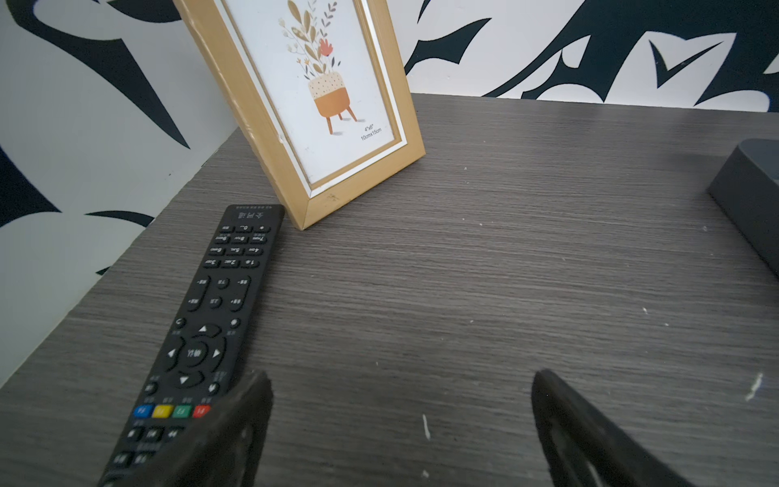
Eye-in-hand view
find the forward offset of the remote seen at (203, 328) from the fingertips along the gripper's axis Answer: 5.5 centimetres
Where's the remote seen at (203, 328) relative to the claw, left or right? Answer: left
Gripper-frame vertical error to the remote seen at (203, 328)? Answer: down: 2.9 centimetres
